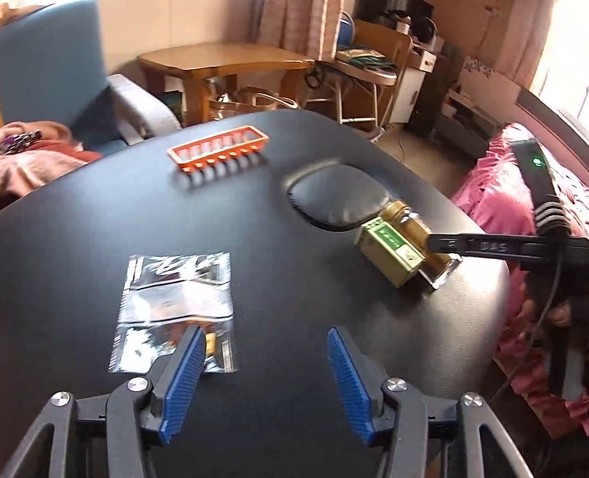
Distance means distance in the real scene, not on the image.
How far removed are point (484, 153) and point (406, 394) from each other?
244.2 cm

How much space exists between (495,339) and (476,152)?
7.261 feet

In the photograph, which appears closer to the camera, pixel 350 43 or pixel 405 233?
pixel 405 233

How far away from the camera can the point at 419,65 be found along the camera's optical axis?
145.1 cm

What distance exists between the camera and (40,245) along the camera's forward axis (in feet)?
0.74

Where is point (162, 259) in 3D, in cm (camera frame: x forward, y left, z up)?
(24.7, 12.9, -1.9)

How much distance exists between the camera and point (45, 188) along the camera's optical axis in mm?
285

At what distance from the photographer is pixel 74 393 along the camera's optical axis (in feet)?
0.47

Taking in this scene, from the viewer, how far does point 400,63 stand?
58.04 inches

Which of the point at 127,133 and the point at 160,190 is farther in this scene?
the point at 127,133

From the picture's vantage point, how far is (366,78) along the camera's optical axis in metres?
1.28

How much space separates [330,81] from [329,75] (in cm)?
4.6

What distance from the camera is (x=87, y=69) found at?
548 millimetres

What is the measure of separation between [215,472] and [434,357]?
21.8 centimetres

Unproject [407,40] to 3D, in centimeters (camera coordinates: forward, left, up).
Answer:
(134.6, -77.6, 130.3)

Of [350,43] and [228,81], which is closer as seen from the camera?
[228,81]

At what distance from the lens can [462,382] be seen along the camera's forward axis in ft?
0.69

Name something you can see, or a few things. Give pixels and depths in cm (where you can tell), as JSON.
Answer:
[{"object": "blue armchair", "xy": [52, 70]}, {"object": "orange slotted basket", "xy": [218, 147]}, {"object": "black oval cushion", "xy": [332, 196], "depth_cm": 36.4}, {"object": "clear plastic packet", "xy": [178, 305]}, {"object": "wooden table", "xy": [222, 64], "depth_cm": 69.2}, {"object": "black padded table", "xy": [272, 285], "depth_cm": 25.3}]
